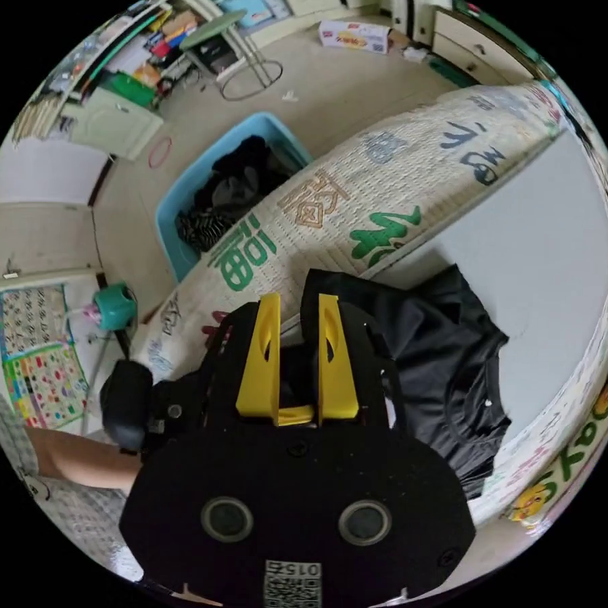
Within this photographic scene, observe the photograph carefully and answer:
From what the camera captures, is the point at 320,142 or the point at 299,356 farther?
the point at 320,142

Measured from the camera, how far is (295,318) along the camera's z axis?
213mm

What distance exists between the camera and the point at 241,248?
0.24 metres

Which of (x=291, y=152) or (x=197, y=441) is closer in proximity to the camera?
(x=197, y=441)

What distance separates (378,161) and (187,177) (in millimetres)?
565

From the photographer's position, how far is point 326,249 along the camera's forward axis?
20.7 centimetres

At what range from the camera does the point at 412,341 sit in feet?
0.58

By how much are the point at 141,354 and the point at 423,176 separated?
58.0 cm

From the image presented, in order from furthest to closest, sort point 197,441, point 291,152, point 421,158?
point 291,152 → point 421,158 → point 197,441

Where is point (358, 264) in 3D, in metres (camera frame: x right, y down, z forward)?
(0.059, -0.042, 0.198)

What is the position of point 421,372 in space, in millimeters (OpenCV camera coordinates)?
(130, 76, 182)

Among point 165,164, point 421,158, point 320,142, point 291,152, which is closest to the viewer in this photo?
point 421,158

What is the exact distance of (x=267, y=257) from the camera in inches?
8.99

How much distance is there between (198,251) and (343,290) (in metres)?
0.54

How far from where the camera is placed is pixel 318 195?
8.25 inches

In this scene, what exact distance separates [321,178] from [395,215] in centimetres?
10.3

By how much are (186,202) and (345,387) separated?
0.71 metres

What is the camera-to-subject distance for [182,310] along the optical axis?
27.6 centimetres

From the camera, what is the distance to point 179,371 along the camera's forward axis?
28.1 centimetres

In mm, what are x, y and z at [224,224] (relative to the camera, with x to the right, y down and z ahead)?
(-221, -223, 479)

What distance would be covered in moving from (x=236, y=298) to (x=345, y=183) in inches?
7.81

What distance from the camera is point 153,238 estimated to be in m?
0.84

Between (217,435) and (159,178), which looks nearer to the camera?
(217,435)
